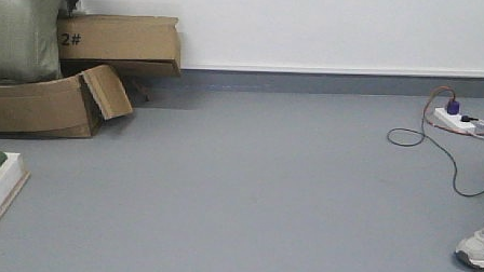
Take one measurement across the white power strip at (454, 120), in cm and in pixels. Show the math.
Real size ≈ 21.0 cm
Edges: (434, 109), (474, 132)
Apparent size = √((474 − 434)² + (132 − 109)²) = 46 px
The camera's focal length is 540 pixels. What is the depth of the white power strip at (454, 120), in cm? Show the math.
Depth = focal length × real size ÷ apparent size = 540 × 21.0 ÷ 46 = 246.5 cm
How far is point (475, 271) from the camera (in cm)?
154.6
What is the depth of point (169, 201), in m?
1.82
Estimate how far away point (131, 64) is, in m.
2.28
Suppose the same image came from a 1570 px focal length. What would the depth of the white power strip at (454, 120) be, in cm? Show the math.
Depth = focal length × real size ÷ apparent size = 1570 × 21.0 ÷ 46 = 716.7 cm
